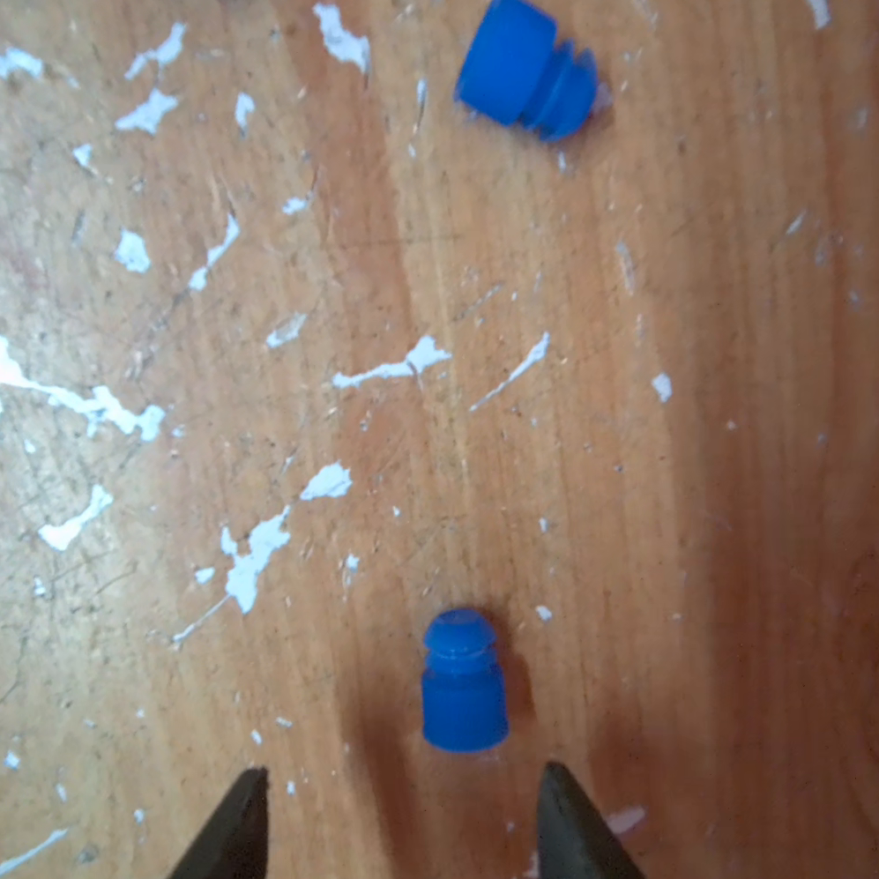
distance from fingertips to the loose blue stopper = 2.1 cm
